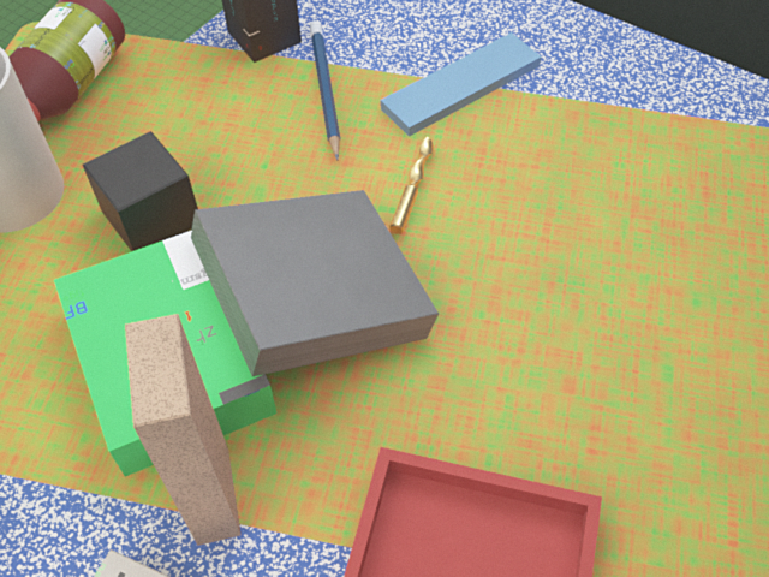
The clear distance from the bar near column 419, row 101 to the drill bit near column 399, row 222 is 1.4 cm.
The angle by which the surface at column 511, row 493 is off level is 86°.
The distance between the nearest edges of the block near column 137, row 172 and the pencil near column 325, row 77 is 10.0 cm.
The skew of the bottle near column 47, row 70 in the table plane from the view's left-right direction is 70°.
